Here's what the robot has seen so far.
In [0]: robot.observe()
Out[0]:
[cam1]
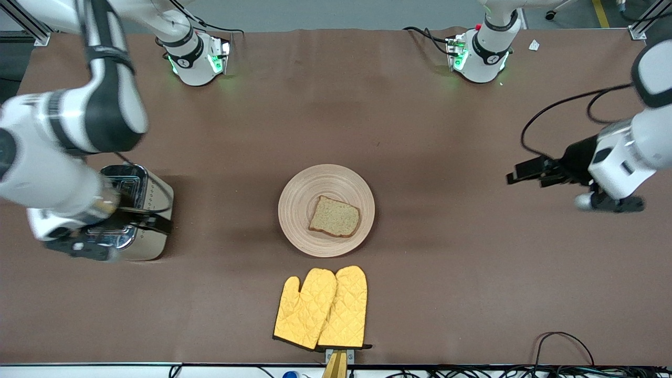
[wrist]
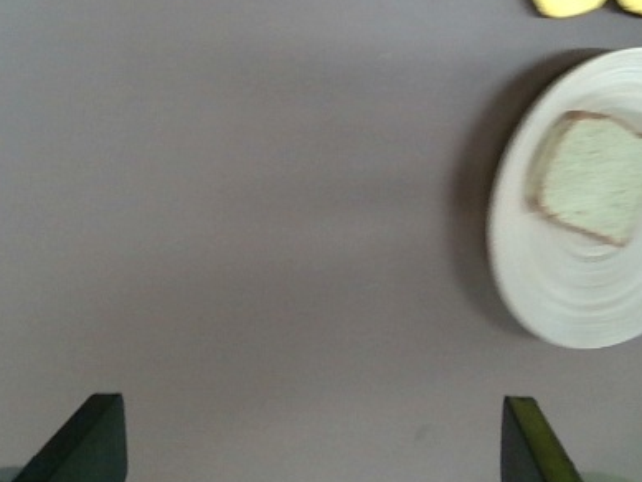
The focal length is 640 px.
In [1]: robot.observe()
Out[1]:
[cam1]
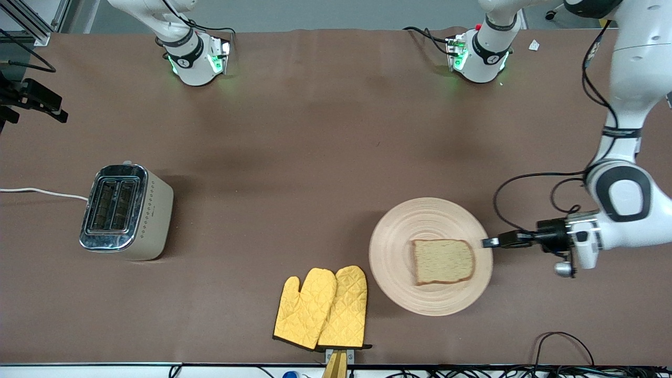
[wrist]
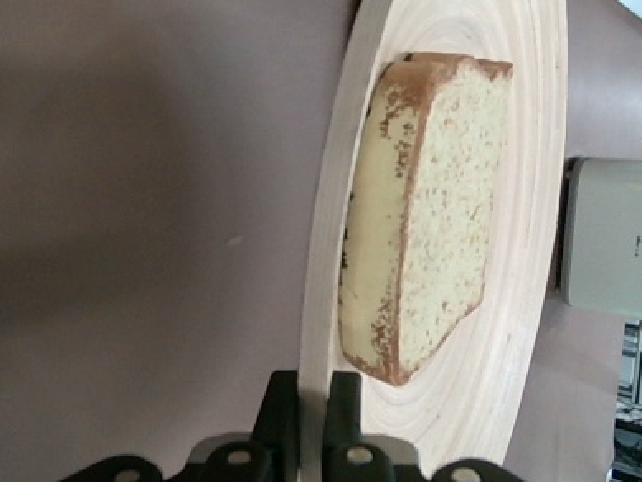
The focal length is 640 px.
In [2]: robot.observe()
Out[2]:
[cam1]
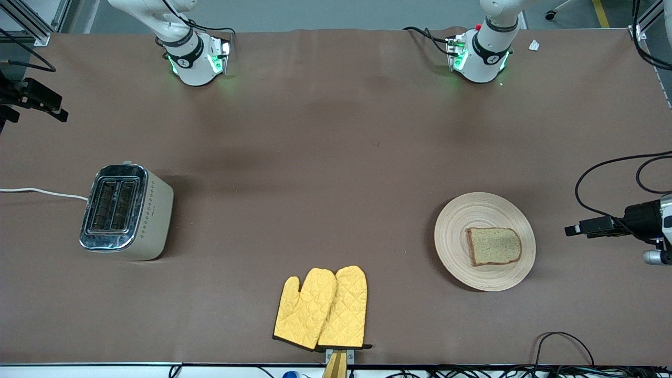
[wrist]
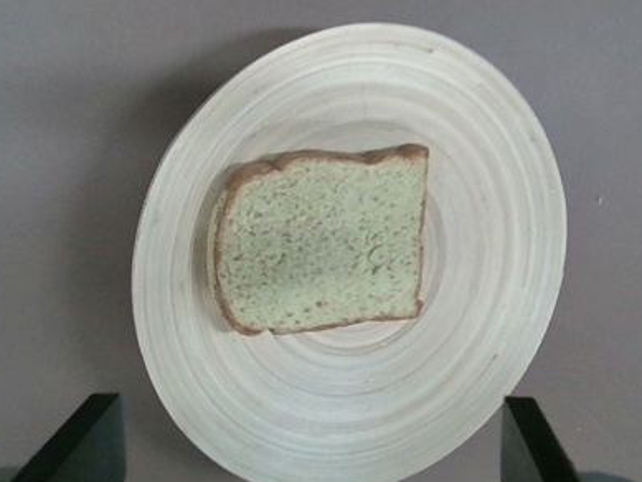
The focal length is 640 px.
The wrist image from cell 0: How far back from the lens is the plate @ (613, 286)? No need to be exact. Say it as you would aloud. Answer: Six hundred forty-eight millimetres.
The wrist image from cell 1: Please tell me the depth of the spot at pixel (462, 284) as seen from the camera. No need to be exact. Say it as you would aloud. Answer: Two hundred thirty millimetres.
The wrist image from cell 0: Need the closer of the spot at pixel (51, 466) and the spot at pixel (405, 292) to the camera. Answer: The spot at pixel (51, 466).
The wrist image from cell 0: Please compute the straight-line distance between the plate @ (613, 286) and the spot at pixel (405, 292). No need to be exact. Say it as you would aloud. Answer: Two hundred twenty-eight millimetres.
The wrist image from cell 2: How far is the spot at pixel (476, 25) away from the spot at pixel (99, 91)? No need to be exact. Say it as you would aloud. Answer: Two hundred fifty-nine millimetres.
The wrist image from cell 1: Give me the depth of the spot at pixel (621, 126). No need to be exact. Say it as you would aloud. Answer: One thousand three hundred two millimetres.
